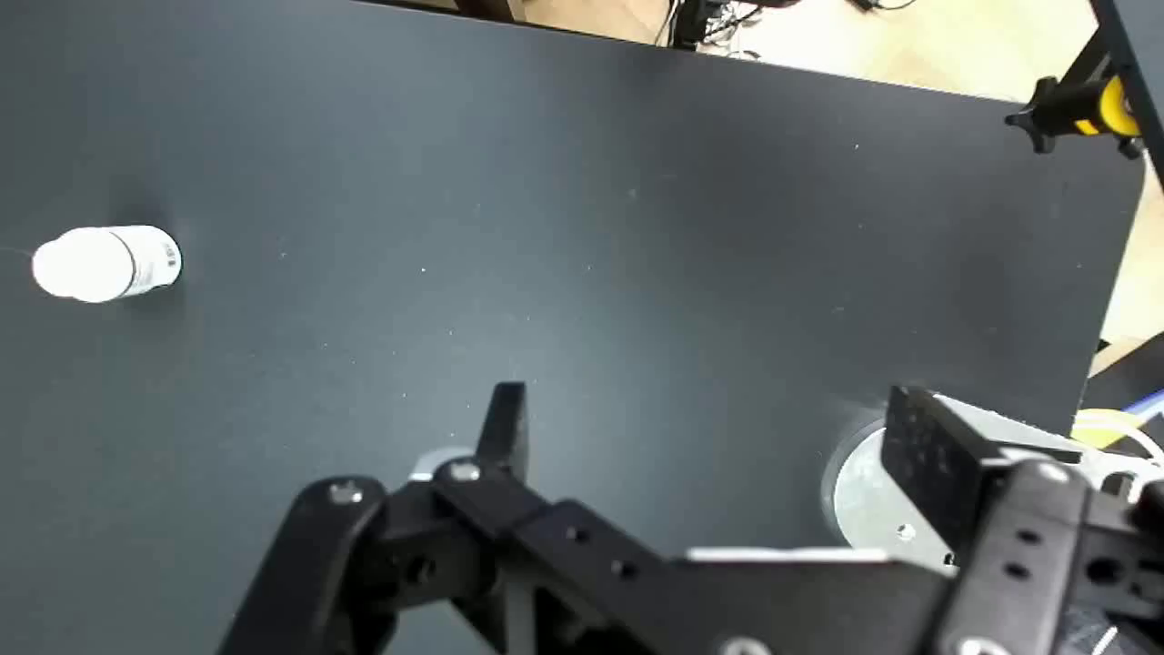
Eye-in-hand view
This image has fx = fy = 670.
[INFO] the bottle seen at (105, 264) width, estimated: 2.3 in
